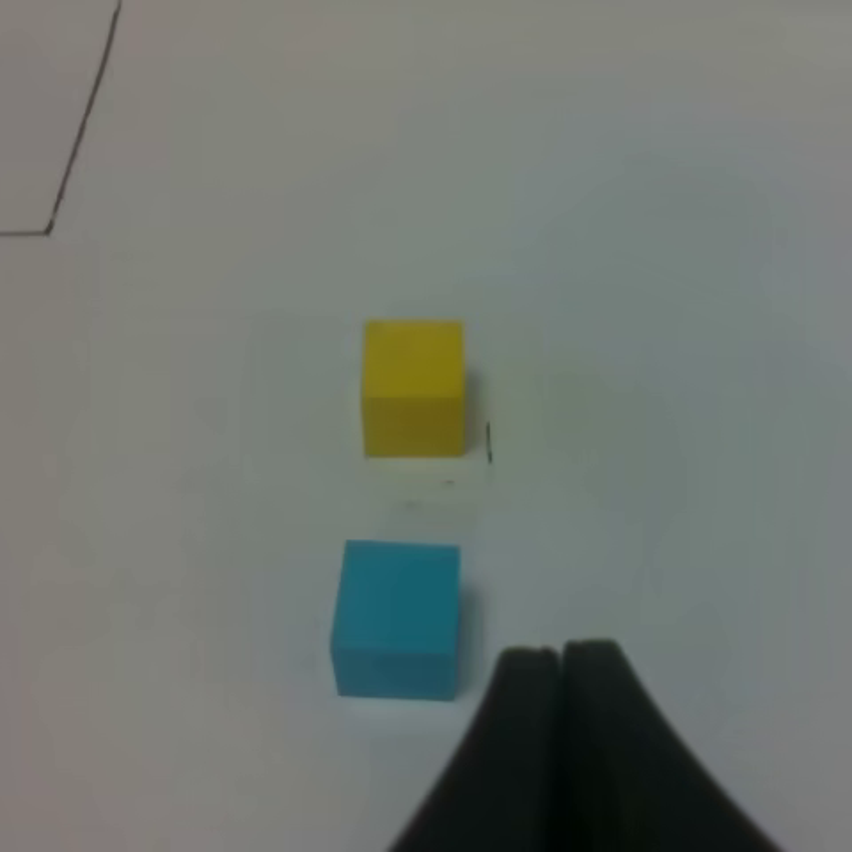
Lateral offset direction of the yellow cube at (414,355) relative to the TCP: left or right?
left
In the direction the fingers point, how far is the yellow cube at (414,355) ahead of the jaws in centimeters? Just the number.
30.1
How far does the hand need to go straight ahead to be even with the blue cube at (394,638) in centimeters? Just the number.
19.6
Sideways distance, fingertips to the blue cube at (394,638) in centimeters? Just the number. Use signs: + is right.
-4.0
